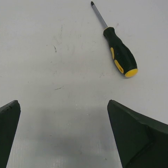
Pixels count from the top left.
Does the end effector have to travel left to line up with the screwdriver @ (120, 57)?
no
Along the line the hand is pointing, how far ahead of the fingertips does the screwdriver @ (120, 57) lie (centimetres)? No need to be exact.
8 cm
